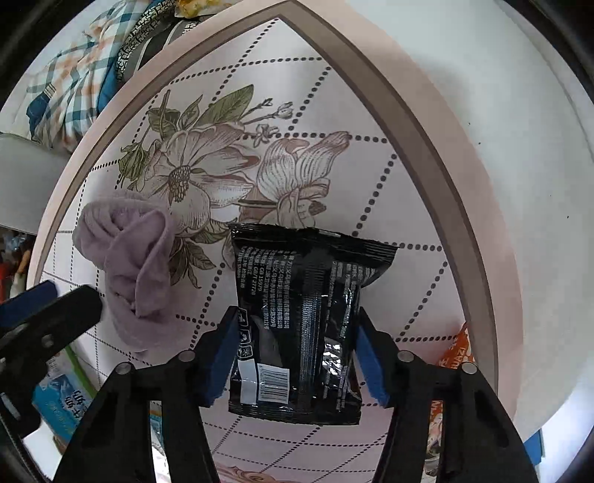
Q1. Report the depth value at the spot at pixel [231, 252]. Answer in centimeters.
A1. 12 cm

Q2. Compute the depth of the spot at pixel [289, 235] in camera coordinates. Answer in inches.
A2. 4 in

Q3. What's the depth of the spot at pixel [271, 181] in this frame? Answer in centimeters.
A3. 11 cm

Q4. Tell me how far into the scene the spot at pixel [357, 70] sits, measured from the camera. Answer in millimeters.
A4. 96 mm

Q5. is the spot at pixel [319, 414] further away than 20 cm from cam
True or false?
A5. false

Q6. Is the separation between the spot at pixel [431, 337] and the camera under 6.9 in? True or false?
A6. true

